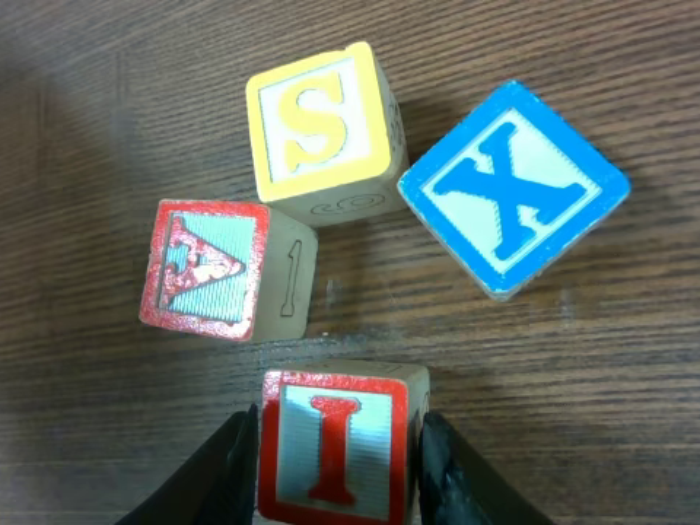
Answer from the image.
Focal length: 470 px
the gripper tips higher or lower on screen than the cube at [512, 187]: lower
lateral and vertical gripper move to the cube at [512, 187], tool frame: 3.1cm right / 4.8cm up
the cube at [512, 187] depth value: 8.5cm
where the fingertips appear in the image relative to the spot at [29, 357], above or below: below
